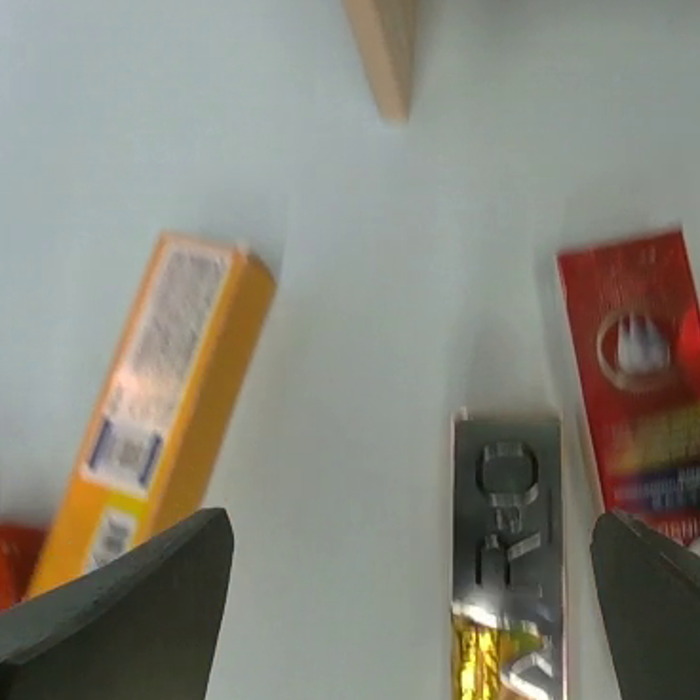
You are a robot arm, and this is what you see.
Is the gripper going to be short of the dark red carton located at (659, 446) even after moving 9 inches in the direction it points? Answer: No.
